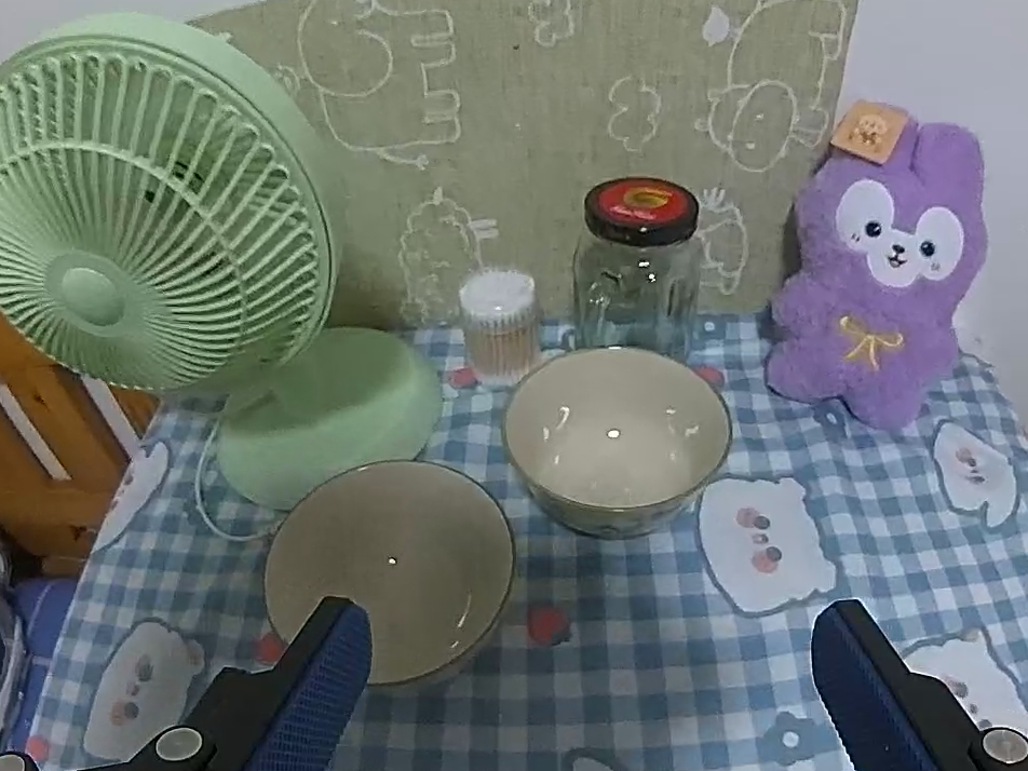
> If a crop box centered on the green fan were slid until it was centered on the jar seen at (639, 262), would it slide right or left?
right
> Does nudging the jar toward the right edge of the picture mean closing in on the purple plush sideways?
yes
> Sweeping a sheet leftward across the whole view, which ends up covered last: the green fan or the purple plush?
the green fan
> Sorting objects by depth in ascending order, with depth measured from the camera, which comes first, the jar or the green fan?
the green fan
